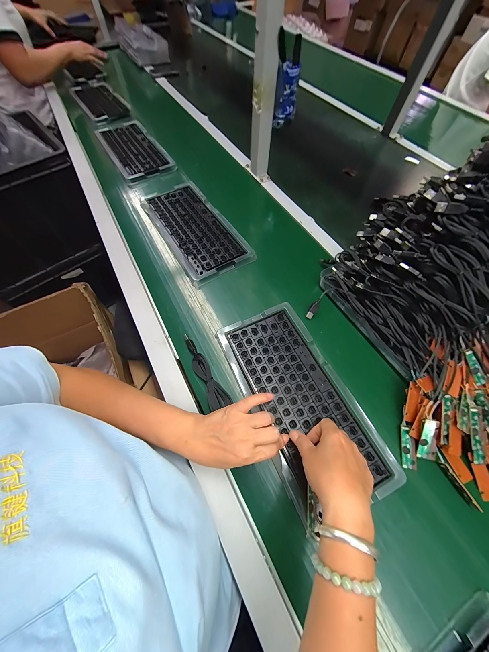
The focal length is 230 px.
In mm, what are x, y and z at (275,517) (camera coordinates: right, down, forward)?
(55, 340, 400)

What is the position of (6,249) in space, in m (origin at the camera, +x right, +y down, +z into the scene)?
(-0.931, -0.300, 0.881)

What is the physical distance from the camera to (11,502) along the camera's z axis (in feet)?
0.514

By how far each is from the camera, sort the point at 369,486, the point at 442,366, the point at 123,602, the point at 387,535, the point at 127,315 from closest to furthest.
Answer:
the point at 123,602
the point at 369,486
the point at 387,535
the point at 442,366
the point at 127,315

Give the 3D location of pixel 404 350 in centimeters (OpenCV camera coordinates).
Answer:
(27.4, 4.2, 38.6)

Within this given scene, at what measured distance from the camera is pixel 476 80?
40.14 inches

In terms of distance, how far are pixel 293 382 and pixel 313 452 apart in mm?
117

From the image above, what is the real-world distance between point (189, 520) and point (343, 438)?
20.4 cm

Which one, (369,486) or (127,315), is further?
(127,315)

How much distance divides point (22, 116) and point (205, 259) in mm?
1144

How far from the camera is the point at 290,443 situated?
1.100 ft

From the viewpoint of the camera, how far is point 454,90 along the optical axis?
3.502 feet

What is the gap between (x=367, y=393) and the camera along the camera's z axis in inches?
16.97

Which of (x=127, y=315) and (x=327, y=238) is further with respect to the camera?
(x=127, y=315)

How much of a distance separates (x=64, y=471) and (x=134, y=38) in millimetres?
1876

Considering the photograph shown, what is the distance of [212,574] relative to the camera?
9.81 inches

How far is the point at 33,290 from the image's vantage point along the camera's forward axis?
3.323 feet

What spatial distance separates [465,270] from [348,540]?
37.6 cm

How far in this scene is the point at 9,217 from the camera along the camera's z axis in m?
0.819

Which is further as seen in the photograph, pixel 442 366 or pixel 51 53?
pixel 51 53

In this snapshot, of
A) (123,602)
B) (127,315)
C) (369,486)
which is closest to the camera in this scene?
(123,602)

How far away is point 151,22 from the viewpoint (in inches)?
55.38

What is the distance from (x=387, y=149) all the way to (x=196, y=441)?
3.677ft
